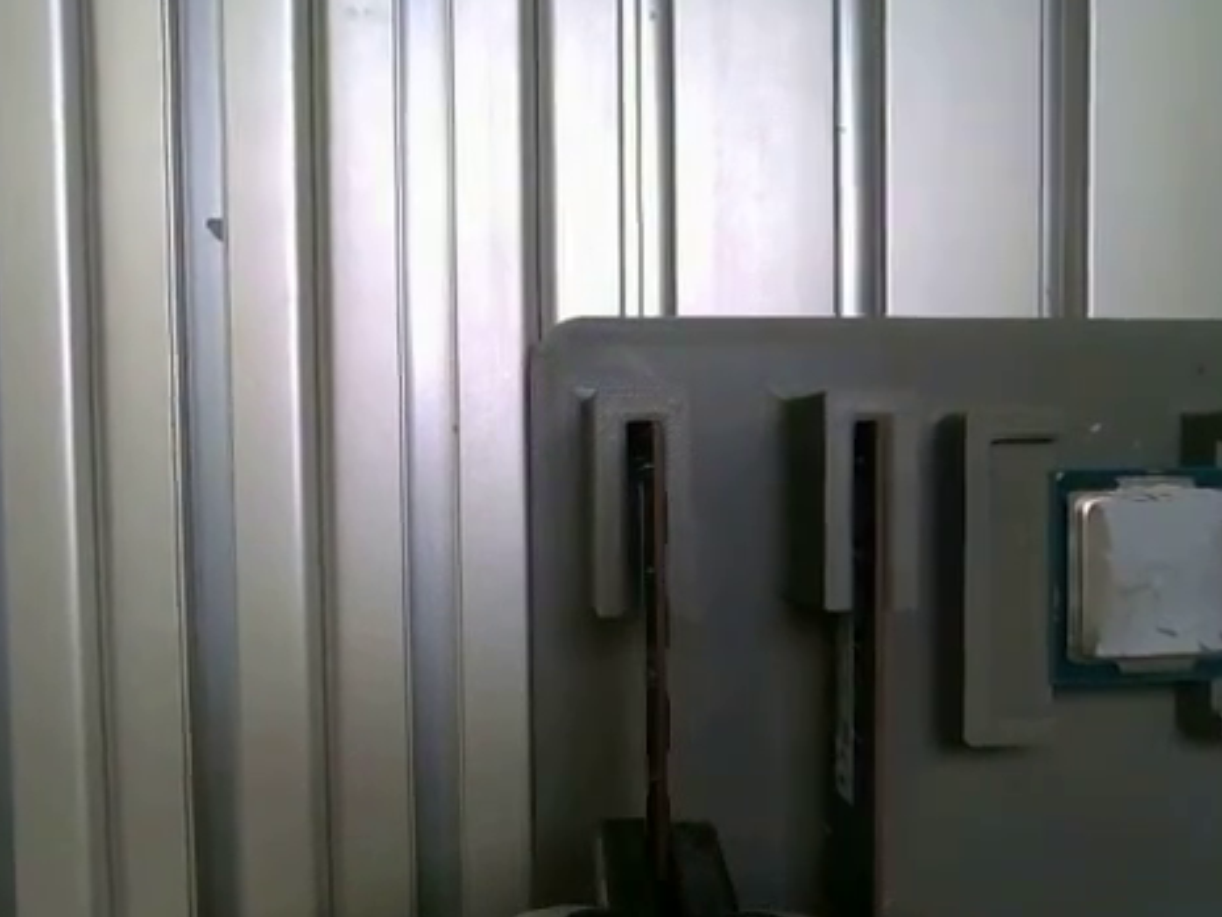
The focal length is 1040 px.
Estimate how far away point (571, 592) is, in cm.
18.2
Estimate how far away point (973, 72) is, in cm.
18.9
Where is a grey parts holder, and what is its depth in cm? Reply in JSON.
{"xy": [1197, 876], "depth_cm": 19.2}
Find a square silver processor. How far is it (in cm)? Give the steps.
Location: (1154, 581)
Endpoints: (1157, 479), (1157, 666)
Size in the image = 666 − 479 = 187 px
True size ≈ 3.2 cm
Distance from the camera = focal length × true size ÷ size in the image = 1040 × 3.2 ÷ 187 = 17.8 cm
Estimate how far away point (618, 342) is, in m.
0.181
